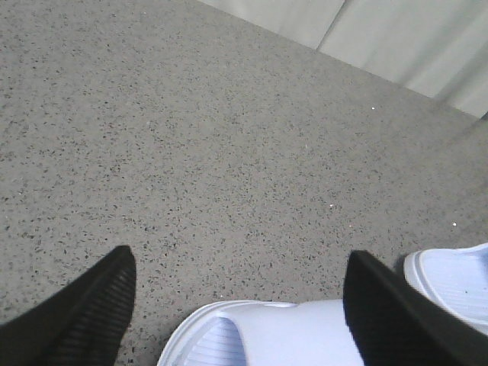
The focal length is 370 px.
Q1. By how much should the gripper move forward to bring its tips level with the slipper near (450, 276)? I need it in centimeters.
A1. 21.4 cm ahead.

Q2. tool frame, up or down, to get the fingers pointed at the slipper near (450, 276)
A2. Shift down.

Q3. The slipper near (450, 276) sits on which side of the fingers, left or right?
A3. I'd say right.

